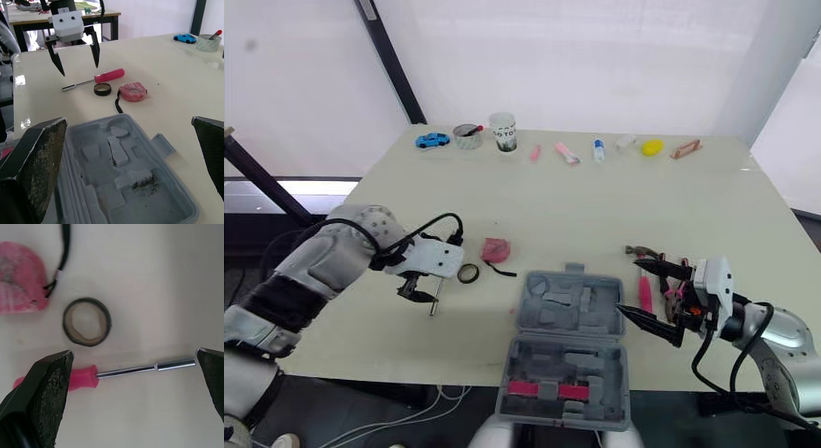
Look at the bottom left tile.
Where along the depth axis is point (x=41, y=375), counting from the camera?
2.7 inches
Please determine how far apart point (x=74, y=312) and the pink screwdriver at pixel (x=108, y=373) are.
2.3 inches
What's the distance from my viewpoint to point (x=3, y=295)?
5.5 inches
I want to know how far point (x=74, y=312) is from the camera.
6.0 inches
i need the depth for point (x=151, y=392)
6.1 inches
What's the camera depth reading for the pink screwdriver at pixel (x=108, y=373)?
6.2 inches
